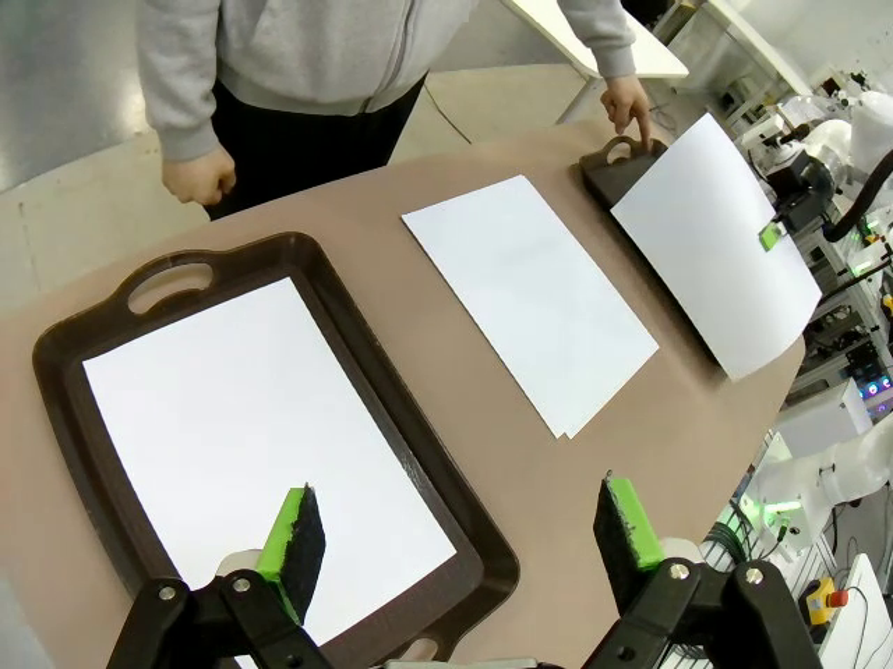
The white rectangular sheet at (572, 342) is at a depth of 572 mm.
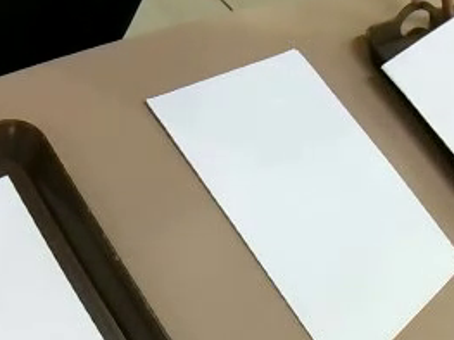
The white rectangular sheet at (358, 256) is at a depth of 572 mm.
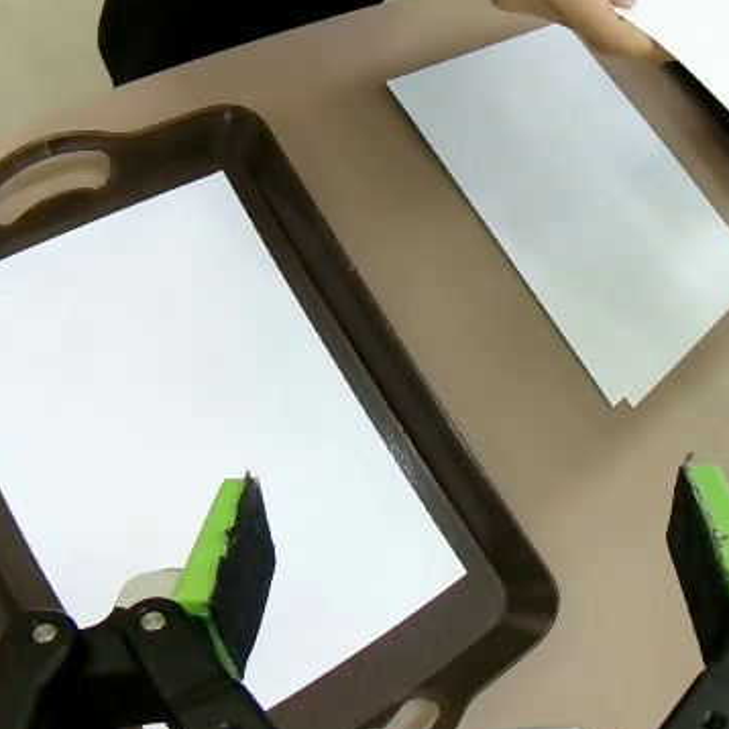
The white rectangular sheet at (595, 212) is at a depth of 577 mm.
